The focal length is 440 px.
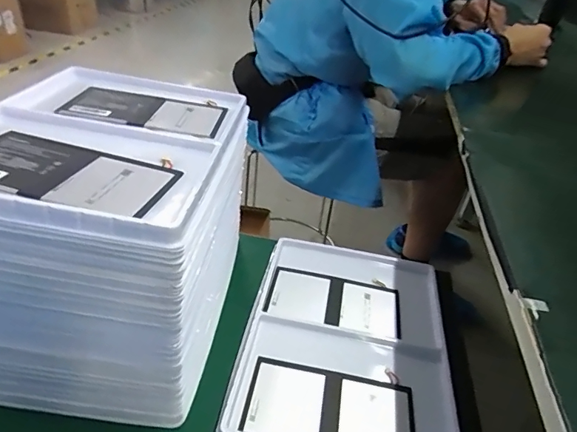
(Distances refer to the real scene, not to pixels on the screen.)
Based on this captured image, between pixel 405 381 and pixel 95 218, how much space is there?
0.379m

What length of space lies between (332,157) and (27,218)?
767 millimetres

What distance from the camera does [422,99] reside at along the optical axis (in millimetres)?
1264

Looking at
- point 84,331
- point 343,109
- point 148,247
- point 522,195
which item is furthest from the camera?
point 343,109

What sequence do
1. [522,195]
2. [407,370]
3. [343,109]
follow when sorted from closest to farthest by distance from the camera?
[407,370]
[522,195]
[343,109]

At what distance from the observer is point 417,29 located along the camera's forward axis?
70.2 centimetres

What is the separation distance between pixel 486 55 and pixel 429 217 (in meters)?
0.780

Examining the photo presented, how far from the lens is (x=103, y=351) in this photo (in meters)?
0.383

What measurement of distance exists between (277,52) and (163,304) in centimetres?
74.0

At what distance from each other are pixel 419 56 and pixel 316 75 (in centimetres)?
27.1

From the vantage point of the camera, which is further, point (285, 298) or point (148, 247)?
point (285, 298)

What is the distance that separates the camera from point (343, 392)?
49.5 centimetres

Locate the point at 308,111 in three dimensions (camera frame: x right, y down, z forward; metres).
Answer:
(0.046, -0.236, 0.990)

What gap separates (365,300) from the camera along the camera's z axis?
1.948ft

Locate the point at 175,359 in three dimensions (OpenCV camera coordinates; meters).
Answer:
(-0.099, 0.126, 0.385)

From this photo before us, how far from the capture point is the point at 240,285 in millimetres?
677

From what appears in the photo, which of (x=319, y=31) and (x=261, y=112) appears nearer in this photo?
(x=319, y=31)

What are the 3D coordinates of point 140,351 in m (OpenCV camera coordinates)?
(-0.128, 0.117, 0.380)

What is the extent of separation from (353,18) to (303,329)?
20.58 inches

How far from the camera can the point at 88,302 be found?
353 mm

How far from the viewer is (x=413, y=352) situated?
1.734 ft

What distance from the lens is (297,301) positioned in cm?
58.3

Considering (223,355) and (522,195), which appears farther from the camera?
(522,195)
